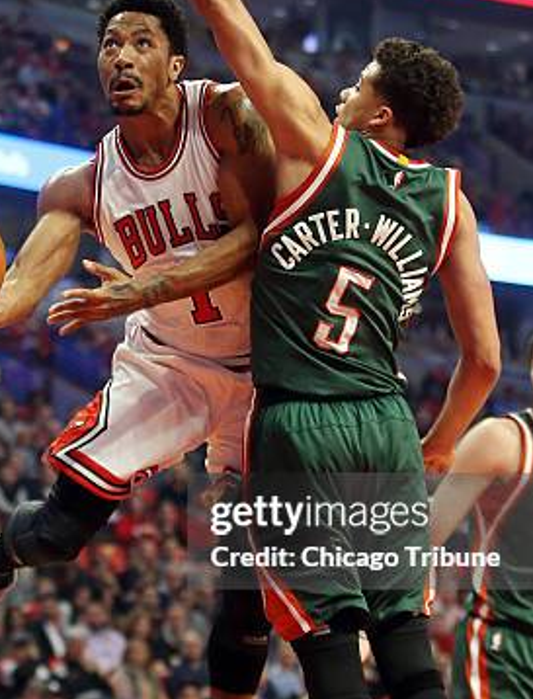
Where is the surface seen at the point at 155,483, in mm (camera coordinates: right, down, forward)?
(-1154, 1387, 17648)

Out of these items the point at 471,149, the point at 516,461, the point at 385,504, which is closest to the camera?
the point at 385,504

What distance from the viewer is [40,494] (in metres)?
15.6

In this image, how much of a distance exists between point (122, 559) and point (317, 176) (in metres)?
10.6

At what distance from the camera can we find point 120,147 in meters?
5.23

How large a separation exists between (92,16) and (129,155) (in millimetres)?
21419

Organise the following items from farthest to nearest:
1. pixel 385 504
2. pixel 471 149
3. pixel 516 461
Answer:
pixel 471 149 > pixel 516 461 > pixel 385 504

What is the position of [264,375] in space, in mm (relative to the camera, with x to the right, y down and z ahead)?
(-5, 73, 4698)

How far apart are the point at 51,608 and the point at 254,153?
8.58 m

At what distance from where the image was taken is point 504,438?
616 cm

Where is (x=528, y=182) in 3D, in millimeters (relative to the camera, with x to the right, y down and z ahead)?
(4292, -2740, 28031)

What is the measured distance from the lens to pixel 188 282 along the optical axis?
478cm

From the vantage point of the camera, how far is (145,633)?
1289 centimetres

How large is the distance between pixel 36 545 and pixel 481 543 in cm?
179

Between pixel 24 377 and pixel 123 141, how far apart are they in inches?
599

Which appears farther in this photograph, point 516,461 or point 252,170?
point 516,461

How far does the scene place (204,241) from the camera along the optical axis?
5.11 m

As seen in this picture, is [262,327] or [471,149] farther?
[471,149]

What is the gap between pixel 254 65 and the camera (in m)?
4.49

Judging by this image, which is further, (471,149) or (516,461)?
(471,149)

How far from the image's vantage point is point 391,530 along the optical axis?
458 centimetres

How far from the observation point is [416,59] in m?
4.89

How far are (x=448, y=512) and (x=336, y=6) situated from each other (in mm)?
25920
